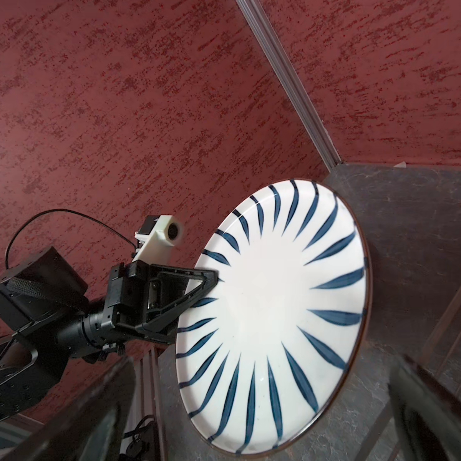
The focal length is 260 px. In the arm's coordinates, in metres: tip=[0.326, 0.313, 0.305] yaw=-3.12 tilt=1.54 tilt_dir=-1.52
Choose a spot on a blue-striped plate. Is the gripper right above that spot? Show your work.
Blue-striped plate: at (271, 335)
Going straight down, the gripper lands: below the picture
Error right in the picture ~ -0.034 m
Error up in the picture ~ 0.078 m
Picture right, in the arm's axes = (cos(yaw), sin(yaw)) = (cos(-3.12), sin(-3.12)) = (-1.000, -0.022)
Picture up, in the arm's axes = (-sin(yaw), cos(yaw)) = (0.022, -1.000)
Move = error right * picture right + error up * picture up = -0.034 * (-1.000, -0.022) + 0.078 * (0.022, -1.000) = (0.036, -0.077) m
New position = tip + move = (0.326, 0.313) + (0.036, -0.077) = (0.362, 0.236) m
Distance to move = sqrt(0.036**2 + (-0.077)**2) = 0.085 m
Lined up (within 0.02 m)? 0.085 >= 0.02, so no
